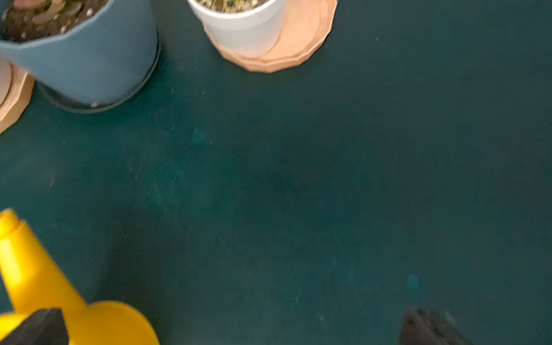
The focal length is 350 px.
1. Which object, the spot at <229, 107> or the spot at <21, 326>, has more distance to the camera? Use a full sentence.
Measured from the camera, the farther of the spot at <229, 107> and the spot at <21, 326> is the spot at <229, 107>.
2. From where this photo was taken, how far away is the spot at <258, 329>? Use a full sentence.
Along the camera's viewing axis, the spot at <258, 329> is 290 mm out.
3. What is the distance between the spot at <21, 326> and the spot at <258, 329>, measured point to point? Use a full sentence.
As the crow flies, the spot at <21, 326> to the spot at <258, 329> is 230 mm.
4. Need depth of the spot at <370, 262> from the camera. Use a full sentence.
The spot at <370, 262> appears at a camera distance of 310 mm.
